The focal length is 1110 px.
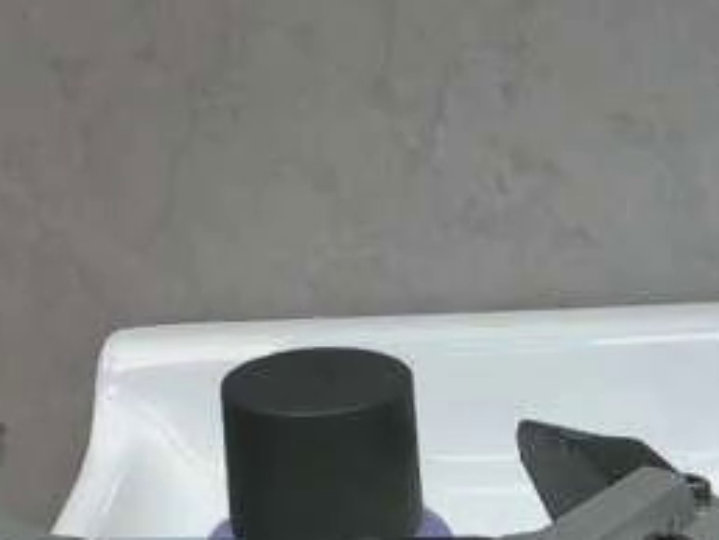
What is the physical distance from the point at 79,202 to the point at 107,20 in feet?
0.216

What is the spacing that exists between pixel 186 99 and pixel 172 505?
0.136m

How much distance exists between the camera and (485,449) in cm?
36.4

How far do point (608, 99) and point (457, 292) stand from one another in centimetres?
8.2

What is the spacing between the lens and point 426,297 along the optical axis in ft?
1.294

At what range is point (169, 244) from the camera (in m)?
0.390

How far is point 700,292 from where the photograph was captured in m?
0.393

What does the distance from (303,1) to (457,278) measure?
109 millimetres

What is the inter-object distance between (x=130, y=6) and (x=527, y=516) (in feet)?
0.687

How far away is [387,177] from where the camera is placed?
1.256ft

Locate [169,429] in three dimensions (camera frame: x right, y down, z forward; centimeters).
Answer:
(-6.3, 5.3, 36.4)

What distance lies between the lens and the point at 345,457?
184 millimetres

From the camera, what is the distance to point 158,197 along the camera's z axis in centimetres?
38.5

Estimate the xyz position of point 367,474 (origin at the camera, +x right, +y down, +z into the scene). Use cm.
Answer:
(0.1, 3.3, 18.6)

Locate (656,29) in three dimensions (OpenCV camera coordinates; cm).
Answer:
(9.5, -7.9, 36.9)

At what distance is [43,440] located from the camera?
41.2 cm

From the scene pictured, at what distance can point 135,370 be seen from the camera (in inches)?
14.55
